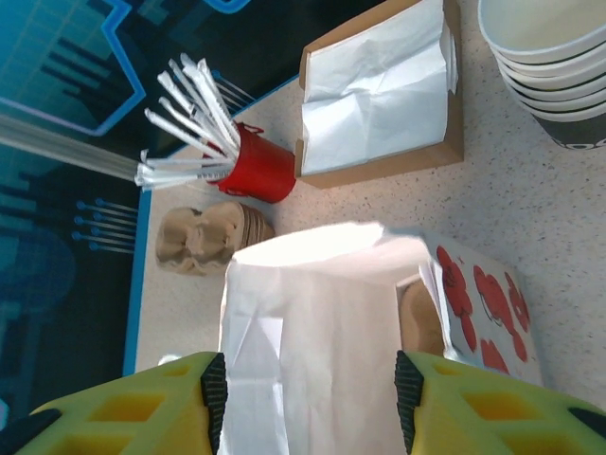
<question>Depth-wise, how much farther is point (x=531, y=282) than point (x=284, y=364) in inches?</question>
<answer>3.6 inches</answer>
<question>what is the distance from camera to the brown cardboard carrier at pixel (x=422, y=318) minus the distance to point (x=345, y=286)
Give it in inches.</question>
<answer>2.2 inches</answer>
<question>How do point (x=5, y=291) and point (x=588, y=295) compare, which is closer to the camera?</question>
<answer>point (x=588, y=295)</answer>
